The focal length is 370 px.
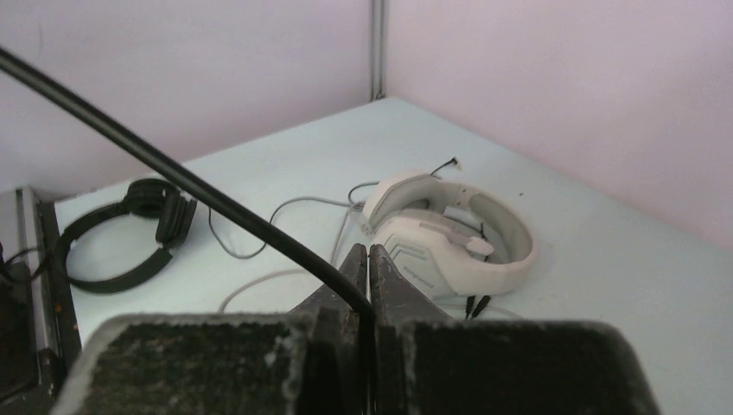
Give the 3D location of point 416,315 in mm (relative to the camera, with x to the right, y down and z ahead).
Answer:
(10, 23, 78)

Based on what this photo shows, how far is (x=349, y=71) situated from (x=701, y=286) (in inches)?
29.77

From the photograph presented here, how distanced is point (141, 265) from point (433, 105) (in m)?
0.641

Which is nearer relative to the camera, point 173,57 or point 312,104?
point 173,57

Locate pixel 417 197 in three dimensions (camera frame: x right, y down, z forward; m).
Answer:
(0.058, -0.013, 0.458)

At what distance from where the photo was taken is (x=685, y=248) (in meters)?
0.500

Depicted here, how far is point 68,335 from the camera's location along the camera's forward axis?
409 mm

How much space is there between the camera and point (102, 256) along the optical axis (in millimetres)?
486

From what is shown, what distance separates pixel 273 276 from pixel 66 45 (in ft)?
1.579

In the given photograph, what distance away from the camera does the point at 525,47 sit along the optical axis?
612 millimetres

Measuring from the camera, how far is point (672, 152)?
1.654 ft

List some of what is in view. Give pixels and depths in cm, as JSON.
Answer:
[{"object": "white headphones", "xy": [449, 233], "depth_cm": 39.0}]

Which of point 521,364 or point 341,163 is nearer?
point 521,364

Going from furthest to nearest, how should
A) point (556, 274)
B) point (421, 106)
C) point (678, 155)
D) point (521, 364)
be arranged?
1. point (421, 106)
2. point (678, 155)
3. point (556, 274)
4. point (521, 364)

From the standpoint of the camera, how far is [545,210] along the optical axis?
565 millimetres

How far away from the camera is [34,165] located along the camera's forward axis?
60.3cm

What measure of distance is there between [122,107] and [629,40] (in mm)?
793

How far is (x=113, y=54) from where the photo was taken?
594 mm
